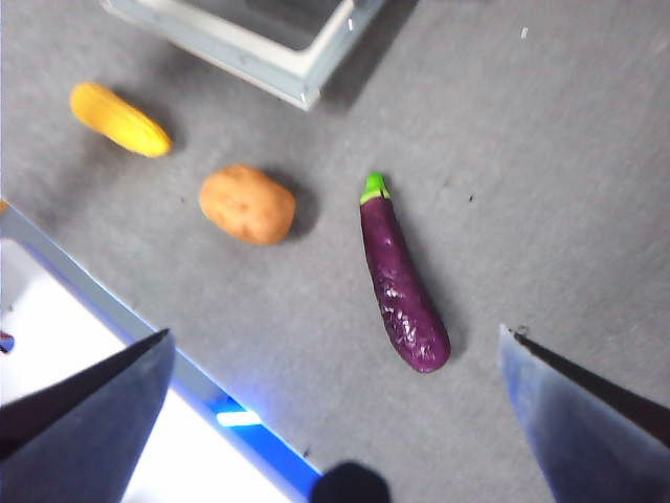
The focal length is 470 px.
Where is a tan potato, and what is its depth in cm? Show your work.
Location: (243, 199)
Opposite edges: (207, 177), (288, 231)
Size in the image = sqrt((288 - 207)**2 + (231 - 177)**2) = 97 px
True size ~ 8.5 cm
Depth = focal length * true size / size in the image = 470 * 8.5 / 97 = 41.2 cm
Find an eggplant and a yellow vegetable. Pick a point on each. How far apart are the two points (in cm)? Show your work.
Eggplant: pixel (412, 322), depth ~ 34.9 cm
Yellow vegetable: pixel (96, 105), depth ~ 48.2 cm
Gap across the image ~ 36.2 cm
Depth gap = 48.2 - 34.9 = 13.3 cm
Distance = sqrt(gap across the image**2 + depth gap**2) = sqrt(36.2**2 + 13.3**2) = 38.6 cm
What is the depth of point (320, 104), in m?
0.45
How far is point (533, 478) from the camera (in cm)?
8.3
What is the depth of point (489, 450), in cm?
9.9
